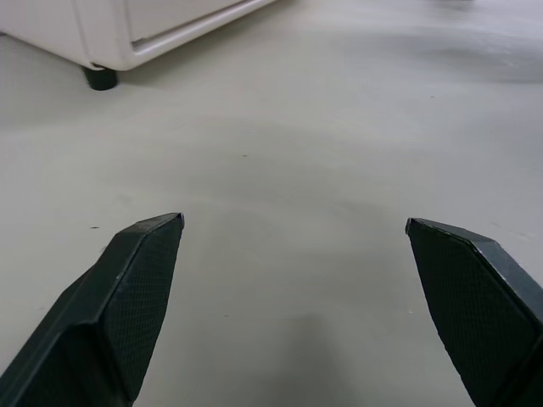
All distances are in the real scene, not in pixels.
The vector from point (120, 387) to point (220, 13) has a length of 0.261 meters.
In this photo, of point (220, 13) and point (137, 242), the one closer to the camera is point (137, 242).
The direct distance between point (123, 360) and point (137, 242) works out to 0.023 meters.
